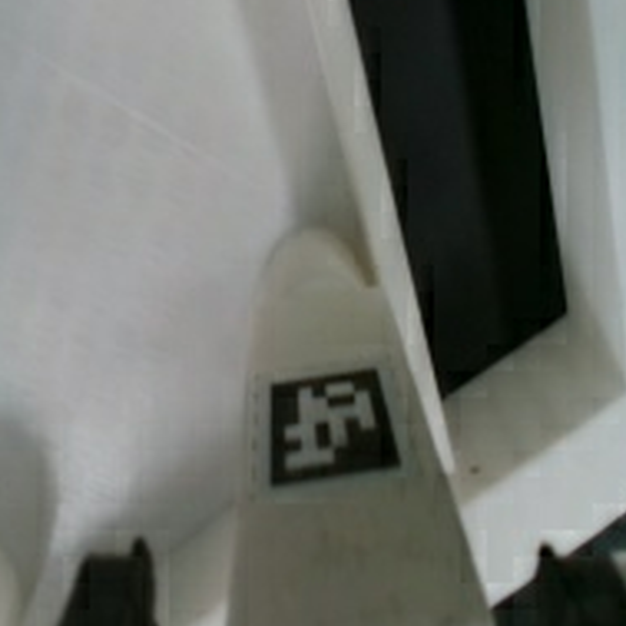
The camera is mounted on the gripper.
Question: how far away is the surface at (147, 157) from the camera in this shot
Give it in centimeters.
Answer: Approx. 13.4 cm

Question: I want to know how far the surface at (329, 597) is from the camera. Give it in centimeters.
Answer: Approx. 6.3 cm

Question: Camera-to-surface at (438, 24) range, in centimeters?
Answer: Approx. 13.6 cm

Question: Depth to the surface at (233, 48), please. Give it in centimeters.
Answer: Approx. 13.0 cm

Question: What distance is the surface at (498, 289) from the camera at, in centimeters?
Answer: Approx. 15.3 cm

Question: How far away from the viewer does the surface at (240, 250) sit, in centimeters?
Answer: Approx. 14.1 cm

Question: the depth at the surface at (170, 495), in centimeters?
Answer: Approx. 15.3 cm

